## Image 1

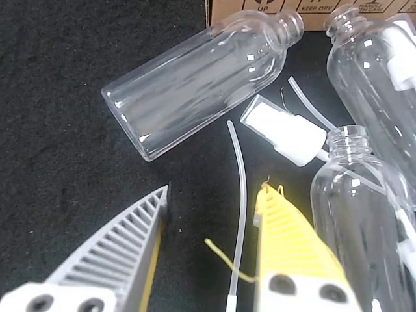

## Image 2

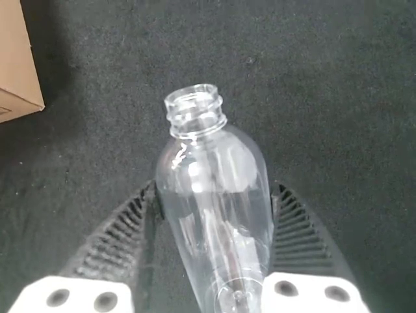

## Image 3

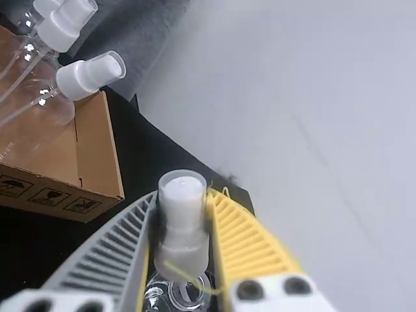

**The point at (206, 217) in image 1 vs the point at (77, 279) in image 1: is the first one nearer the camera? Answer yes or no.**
no

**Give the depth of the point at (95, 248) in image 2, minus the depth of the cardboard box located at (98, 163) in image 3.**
-21.8 centimeters

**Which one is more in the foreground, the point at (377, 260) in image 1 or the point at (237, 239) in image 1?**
the point at (377, 260) in image 1

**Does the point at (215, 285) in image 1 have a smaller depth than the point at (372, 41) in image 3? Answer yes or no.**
yes

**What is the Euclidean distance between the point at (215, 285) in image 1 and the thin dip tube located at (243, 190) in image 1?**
5.1 centimeters

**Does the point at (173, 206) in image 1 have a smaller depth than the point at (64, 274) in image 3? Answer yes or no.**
no

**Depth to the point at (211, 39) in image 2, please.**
22.2 centimeters

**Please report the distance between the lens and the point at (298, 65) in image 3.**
80.6 centimeters

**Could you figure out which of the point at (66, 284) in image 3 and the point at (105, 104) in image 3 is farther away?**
the point at (105, 104) in image 3

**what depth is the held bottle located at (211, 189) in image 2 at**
11.4 centimeters

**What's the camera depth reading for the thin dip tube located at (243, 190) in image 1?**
16.3 centimeters

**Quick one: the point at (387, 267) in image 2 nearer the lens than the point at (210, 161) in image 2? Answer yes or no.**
no

